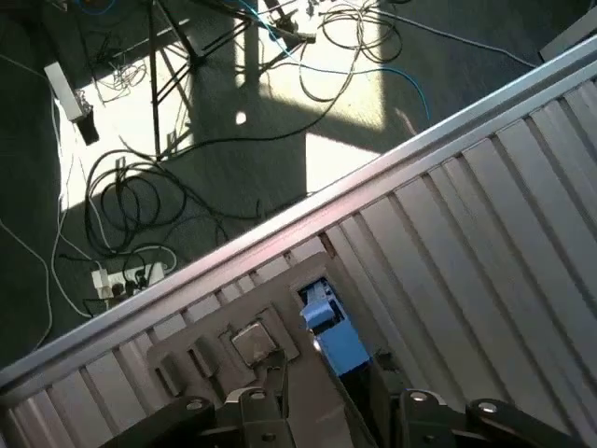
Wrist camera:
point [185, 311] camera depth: 37.4 centimetres.
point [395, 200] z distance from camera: 37.2 centimetres.
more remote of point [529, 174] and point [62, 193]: Point [62, 193].
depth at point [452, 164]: 37.1 centimetres.
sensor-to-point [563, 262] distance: 36.5 centimetres.
